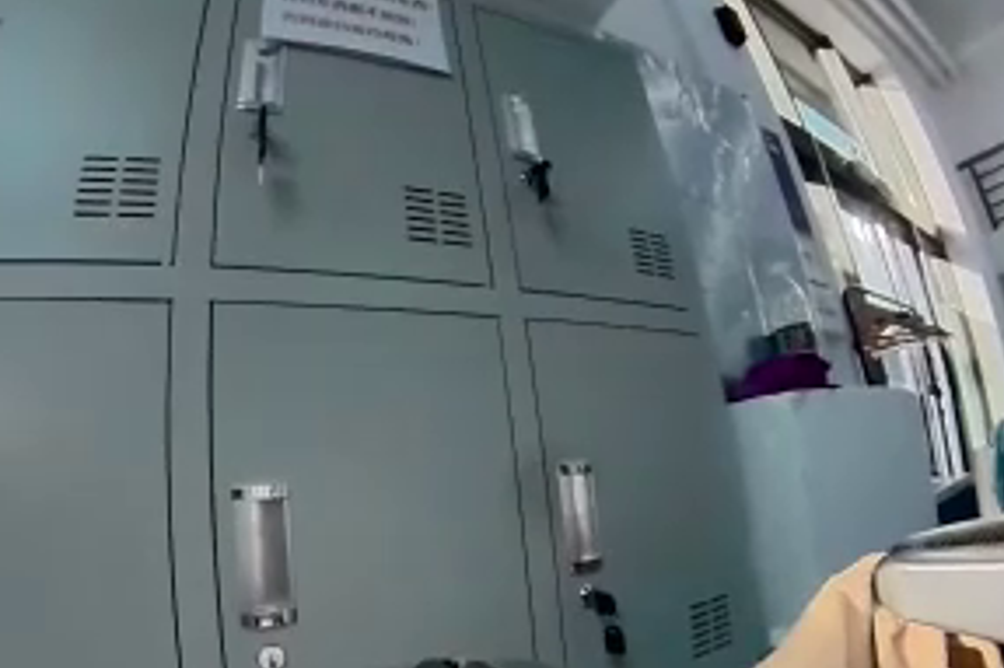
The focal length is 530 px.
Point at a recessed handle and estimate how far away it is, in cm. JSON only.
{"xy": [264, 505], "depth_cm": 38.0}
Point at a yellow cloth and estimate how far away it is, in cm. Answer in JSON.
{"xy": [851, 666], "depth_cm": 16.1}
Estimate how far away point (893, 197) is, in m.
3.318
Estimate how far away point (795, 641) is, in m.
0.183
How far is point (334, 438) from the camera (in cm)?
41.2
